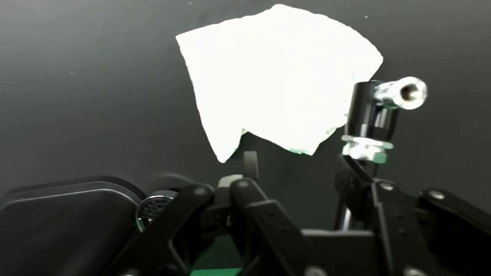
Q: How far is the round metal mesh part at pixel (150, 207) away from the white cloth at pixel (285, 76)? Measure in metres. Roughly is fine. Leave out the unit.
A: 0.25
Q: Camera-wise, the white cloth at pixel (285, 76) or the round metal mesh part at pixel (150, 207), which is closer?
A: white cloth
